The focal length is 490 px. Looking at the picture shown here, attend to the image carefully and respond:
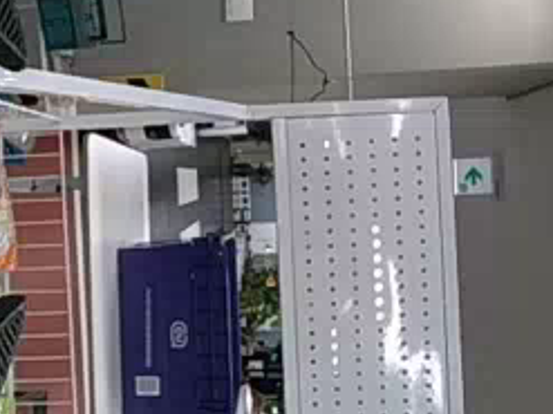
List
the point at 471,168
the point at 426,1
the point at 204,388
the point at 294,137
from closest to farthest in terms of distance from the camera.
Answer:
the point at 294,137 → the point at 204,388 → the point at 426,1 → the point at 471,168

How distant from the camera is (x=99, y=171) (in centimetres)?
131.1

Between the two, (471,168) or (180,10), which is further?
(471,168)

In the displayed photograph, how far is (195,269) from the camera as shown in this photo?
1377 mm

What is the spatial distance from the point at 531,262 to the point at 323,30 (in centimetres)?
174.8

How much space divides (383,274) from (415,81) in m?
2.024

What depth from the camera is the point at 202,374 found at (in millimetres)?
1375

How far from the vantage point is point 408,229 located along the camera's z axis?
1.846ft

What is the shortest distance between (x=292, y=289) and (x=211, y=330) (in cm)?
87.7

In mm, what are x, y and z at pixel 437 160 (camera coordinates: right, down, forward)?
(177, -53, 564)

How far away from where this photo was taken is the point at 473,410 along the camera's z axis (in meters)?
3.611

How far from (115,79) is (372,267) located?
6.482 ft

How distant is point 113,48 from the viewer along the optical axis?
7.181ft

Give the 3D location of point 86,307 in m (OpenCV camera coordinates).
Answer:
(-0.503, 0.267, 1.242)

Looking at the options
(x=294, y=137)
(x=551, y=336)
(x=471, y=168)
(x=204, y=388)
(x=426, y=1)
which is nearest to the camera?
(x=294, y=137)

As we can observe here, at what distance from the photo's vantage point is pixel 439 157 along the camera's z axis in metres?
0.564

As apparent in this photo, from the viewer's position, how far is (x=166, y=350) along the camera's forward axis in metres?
1.385

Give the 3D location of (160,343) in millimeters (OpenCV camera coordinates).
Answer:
(-338, 394, 1387)

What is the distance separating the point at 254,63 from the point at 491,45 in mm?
1022

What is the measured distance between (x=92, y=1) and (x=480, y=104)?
2362 millimetres

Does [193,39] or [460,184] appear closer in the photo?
[193,39]

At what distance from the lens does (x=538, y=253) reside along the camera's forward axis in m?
2.790

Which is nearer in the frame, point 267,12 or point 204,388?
point 204,388
